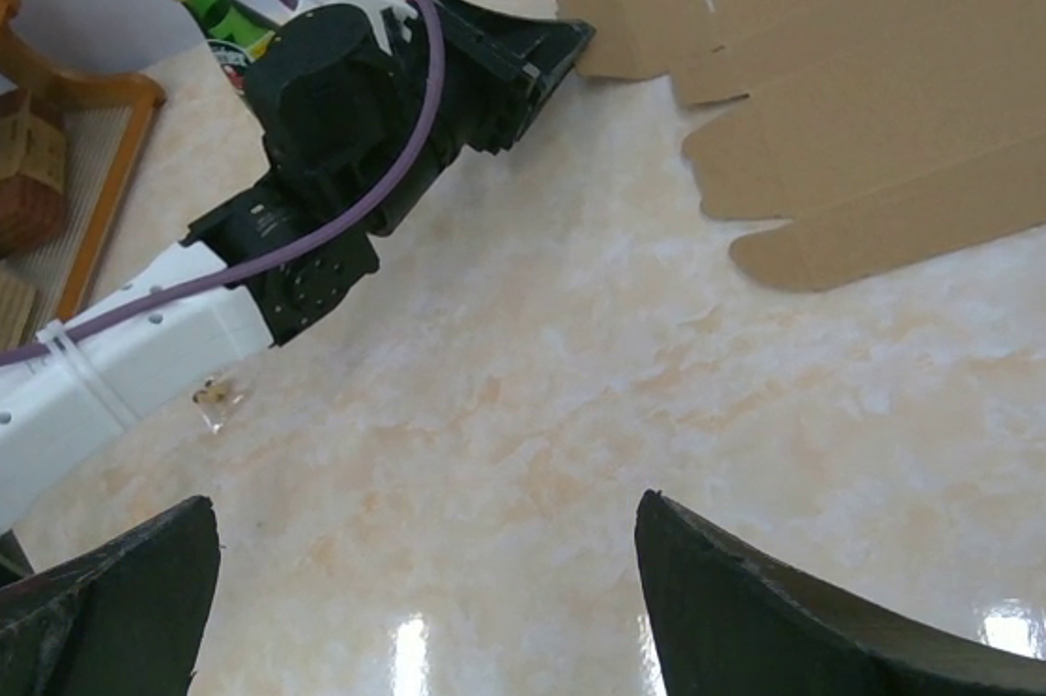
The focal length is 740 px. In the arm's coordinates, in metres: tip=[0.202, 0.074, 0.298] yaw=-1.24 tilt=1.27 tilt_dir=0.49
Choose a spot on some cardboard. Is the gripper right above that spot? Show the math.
Cardboard: pixel (886, 130)
Going straight down, the gripper lands at: (683, 617)
Error right in the image ≈ 0.146 m
Error up in the image ≈ 0.261 m
Image right, in the arm's axes = (cos(yaw), sin(yaw)) = (cos(-1.24), sin(-1.24)) = (0.325, -0.946)
Image up, in the arm's axes = (-sin(yaw), cos(yaw)) = (0.946, 0.325)
Move = error right × image right + error up × image up = 0.146 × (0.325, -0.946) + 0.261 × (0.946, 0.325) = (0.294, -0.053) m
New position = tip + move = (0.202, 0.074) + (0.294, -0.053) = (0.496, 0.021) m
Distance to move = √(0.294² + (-0.053)²) = 0.299 m
Lined up (within 0.02 m)? 0.299 ≥ 0.02, so no
